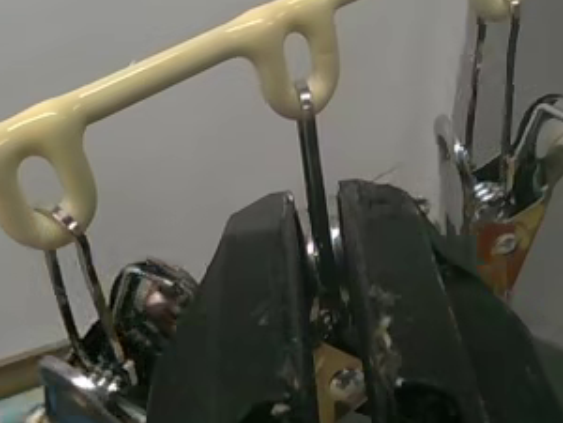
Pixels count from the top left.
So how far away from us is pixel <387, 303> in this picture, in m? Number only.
0.074
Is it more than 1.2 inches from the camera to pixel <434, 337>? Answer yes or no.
Yes.
